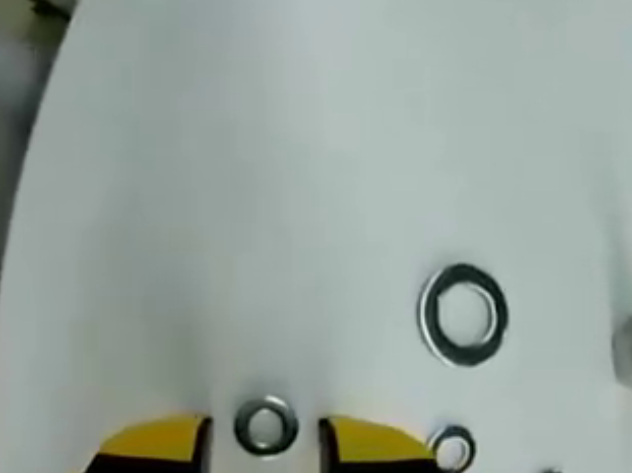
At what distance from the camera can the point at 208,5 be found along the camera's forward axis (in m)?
0.17

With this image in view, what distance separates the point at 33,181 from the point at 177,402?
0.10 m

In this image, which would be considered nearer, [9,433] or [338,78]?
[9,433]

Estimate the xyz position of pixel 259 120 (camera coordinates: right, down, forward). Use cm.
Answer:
(-2.0, -4.2, 15.1)

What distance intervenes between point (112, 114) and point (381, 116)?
102mm

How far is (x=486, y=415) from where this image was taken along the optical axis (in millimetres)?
128

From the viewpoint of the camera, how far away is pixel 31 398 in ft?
0.35

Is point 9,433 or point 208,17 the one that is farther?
point 208,17

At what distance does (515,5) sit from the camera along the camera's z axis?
0.20 metres

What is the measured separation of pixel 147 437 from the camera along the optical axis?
8.5cm

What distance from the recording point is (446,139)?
160 mm

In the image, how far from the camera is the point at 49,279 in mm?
121

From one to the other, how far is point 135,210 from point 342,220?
0.07 metres

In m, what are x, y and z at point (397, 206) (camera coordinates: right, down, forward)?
(0.028, -0.010, 0.147)

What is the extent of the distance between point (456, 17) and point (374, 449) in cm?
19.4

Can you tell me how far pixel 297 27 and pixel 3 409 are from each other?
186 mm

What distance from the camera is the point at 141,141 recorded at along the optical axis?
0.466ft

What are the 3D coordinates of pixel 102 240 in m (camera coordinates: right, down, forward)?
(-0.069, 0.001, 0.128)

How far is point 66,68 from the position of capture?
149 mm

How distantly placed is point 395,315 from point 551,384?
0.224 feet

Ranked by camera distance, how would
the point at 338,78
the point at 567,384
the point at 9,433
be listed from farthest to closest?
the point at 338,78
the point at 567,384
the point at 9,433

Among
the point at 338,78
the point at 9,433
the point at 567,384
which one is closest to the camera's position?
the point at 9,433

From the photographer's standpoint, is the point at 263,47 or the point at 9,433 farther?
the point at 263,47
